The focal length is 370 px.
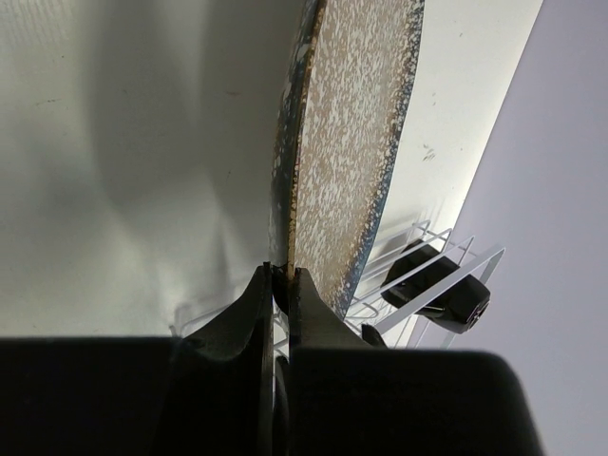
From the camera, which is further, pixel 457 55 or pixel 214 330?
pixel 457 55

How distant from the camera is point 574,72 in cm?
45.0

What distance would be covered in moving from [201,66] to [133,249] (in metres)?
0.116

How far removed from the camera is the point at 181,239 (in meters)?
0.251

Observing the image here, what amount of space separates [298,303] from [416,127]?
0.340 m

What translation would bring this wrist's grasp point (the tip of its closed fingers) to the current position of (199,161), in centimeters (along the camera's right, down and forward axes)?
(-5.8, -6.0, 8.0)

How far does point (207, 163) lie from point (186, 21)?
8.1 cm

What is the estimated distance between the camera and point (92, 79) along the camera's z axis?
0.551 feet

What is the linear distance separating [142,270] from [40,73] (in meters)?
0.127

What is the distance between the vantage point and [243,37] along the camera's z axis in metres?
0.208

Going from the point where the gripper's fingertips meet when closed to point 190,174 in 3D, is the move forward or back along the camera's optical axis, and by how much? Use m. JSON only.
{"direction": "forward", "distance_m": 0.081}

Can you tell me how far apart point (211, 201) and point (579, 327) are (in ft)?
1.962

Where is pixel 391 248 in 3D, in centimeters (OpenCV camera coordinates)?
(12.3, 2.5, 51.4)

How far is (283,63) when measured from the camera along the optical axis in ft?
0.769

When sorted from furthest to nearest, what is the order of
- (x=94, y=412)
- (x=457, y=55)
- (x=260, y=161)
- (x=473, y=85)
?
(x=473, y=85) > (x=457, y=55) > (x=260, y=161) > (x=94, y=412)

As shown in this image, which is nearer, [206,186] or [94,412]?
[94,412]

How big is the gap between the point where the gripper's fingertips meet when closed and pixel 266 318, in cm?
5.8

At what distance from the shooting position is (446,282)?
14.23 inches

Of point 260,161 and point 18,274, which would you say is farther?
point 260,161

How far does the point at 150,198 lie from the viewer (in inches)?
8.63

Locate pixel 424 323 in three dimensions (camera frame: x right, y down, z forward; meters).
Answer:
(0.269, 0.206, 0.822)

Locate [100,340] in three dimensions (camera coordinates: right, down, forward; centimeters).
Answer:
(-1.9, 1.0, 3.5)

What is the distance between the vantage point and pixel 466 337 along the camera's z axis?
29.11 inches

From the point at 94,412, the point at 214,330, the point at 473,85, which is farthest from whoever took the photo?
the point at 473,85

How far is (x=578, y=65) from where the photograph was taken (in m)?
0.445

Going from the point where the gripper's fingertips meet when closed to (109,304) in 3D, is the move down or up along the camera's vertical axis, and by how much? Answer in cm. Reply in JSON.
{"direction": "down", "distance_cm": 3.0}

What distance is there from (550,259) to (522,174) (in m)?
0.137
